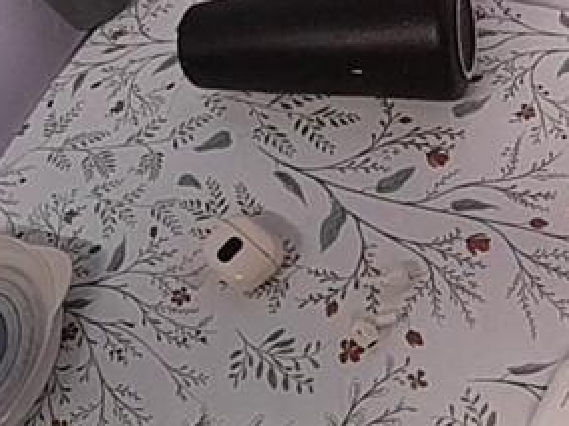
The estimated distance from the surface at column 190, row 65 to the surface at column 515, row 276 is 28.4 centimeters.
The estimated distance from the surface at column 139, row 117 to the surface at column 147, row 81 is 4.4 centimeters.
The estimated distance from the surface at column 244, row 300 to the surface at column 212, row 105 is 18.6 centimeters.
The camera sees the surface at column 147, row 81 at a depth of 60.1 centimeters.
